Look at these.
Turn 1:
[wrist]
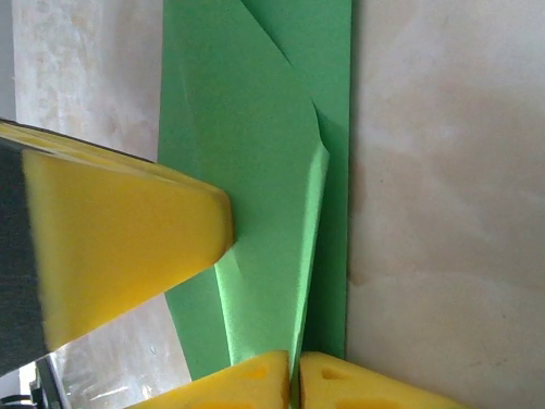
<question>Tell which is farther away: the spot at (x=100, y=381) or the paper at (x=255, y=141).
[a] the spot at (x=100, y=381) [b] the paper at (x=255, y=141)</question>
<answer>[a]</answer>
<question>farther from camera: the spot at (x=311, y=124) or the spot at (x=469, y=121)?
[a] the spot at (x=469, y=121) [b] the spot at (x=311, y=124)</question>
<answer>[b]</answer>
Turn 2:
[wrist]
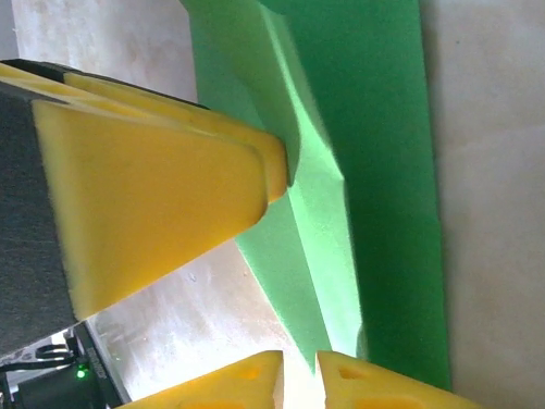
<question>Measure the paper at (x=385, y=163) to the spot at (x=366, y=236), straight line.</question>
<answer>1.8 cm</answer>
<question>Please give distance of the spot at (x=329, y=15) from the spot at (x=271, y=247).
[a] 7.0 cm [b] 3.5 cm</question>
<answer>[a]</answer>
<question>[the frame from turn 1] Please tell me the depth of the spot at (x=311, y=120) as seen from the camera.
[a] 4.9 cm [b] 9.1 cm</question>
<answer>[b]</answer>
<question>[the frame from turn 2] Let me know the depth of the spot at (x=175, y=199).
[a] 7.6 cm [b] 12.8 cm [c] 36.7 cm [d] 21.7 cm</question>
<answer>[a]</answer>
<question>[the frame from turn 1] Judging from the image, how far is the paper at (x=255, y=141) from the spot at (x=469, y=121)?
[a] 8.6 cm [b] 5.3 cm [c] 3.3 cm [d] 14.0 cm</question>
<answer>[b]</answer>
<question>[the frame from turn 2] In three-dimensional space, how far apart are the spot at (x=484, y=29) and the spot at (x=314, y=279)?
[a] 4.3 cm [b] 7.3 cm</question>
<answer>[b]</answer>
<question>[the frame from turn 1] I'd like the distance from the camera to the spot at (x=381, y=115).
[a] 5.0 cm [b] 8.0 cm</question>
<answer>[b]</answer>
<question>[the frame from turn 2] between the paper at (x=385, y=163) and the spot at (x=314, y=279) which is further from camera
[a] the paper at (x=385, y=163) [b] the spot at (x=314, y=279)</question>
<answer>[b]</answer>
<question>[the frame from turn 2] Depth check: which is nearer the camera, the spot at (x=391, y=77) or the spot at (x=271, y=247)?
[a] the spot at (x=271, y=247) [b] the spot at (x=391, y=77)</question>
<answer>[b]</answer>
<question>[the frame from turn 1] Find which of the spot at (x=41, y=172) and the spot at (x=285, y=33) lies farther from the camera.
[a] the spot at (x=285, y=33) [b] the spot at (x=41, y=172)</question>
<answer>[a]</answer>
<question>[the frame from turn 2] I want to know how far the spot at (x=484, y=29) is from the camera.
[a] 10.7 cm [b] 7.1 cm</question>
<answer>[b]</answer>
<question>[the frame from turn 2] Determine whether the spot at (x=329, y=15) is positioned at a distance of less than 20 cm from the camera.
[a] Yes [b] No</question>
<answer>[a]</answer>
